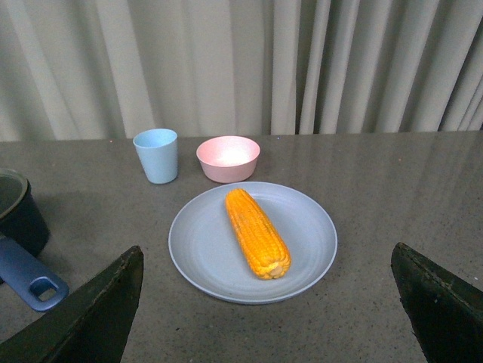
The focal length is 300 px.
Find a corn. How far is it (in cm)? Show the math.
Pixel: (266, 251)
Edge pixels: (238, 242), (272, 225)
Size in the image = √((272 - 238)² + (242 - 225)²) = 38 px
True size ≈ 4.8 cm
Distance = focal length × true size / size in the image = 300 × 4.8 / 38 = 37.9 cm
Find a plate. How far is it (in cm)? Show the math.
Pixel: (205, 252)
Edge pixels: (168, 243), (336, 243)
Size in the image = 336 - 168 = 168 px
True size ≈ 21.6 cm
Distance = focal length × true size / size in the image = 300 × 21.6 / 168 = 38.6 cm
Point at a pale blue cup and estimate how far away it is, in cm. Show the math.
Pixel: (156, 139)
Edge pixels: (154, 129), (156, 183)
Size in the image = √((156 - 154)² + (183 - 129)²) = 54 px
True size ≈ 10.1 cm
Distance = focal length × true size / size in the image = 300 × 10.1 / 54 = 56.1 cm
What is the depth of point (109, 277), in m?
0.08
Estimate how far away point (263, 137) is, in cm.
70.9
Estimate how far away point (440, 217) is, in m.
0.47
